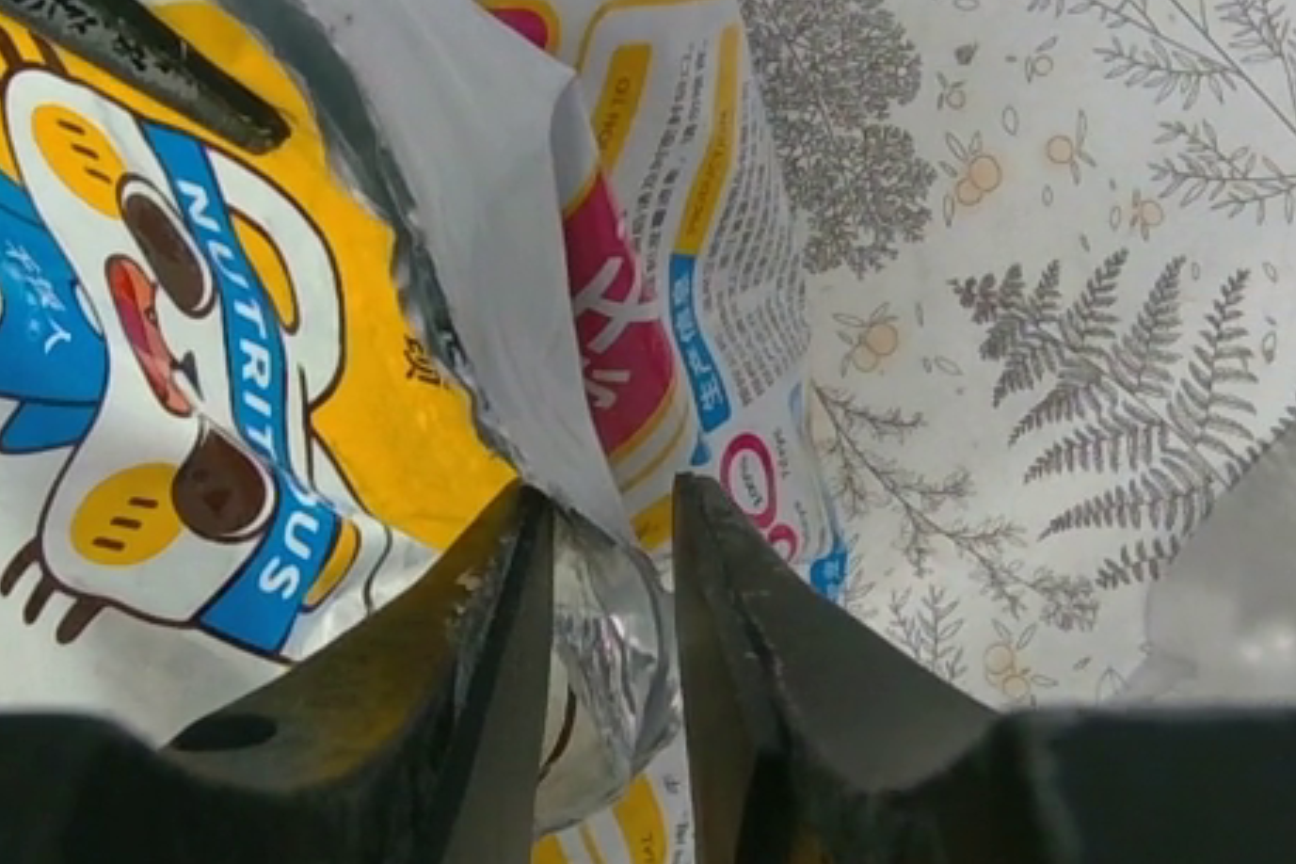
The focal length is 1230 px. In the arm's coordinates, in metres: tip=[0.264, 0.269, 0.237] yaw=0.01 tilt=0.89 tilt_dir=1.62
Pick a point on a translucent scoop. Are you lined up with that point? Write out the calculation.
Translucent scoop: at (1283, 594)
Where the gripper would land if lowered vertically: (655, 416)
Gap right in the image ~ 0.183 m
Gap up in the image ~ -0.051 m
Image right, in the arm's axes = (cos(yaw), sin(yaw)) = (cos(0.01), sin(0.01)) = (1.000, 0.010)
Image up, in the arm's axes = (-sin(yaw), cos(yaw)) = (-0.010, 1.000)
Move = gap right * image right + gap up * image up = 0.183 * (1.000, 0.010) + (-0.051) * (-0.010, 1.000) = (0.184, -0.049) m
Target = tip + move = (0.264, 0.269) + (0.184, -0.049) = (0.448, 0.220) m
Distance to move = sqrt(0.184**2 + (-0.049)**2) = 0.190 m
Lined up (within 0.02 m)? 0.190 >= 0.02, so no
